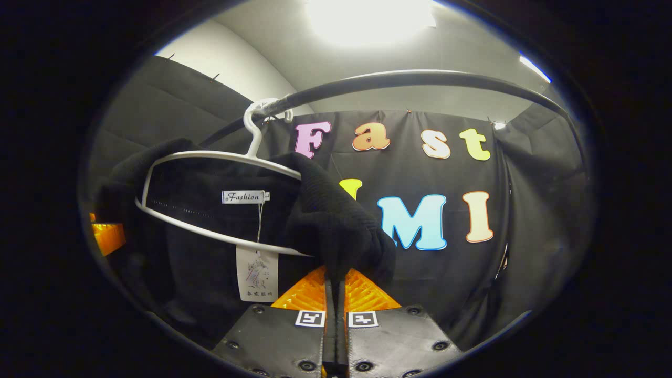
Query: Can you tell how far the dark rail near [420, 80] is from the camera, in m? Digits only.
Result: 0.140
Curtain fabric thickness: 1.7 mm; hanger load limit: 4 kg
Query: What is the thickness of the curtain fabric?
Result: The curtain fabric is 1.7 mm thick.
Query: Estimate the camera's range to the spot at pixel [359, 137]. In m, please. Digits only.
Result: 0.969
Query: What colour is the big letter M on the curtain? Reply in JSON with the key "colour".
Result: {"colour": "light blue"}
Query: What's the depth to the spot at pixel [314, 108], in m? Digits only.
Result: 2.577
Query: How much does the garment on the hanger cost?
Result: Can't tell from the photo.
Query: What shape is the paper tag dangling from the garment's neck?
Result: The paper tag is rectangular.
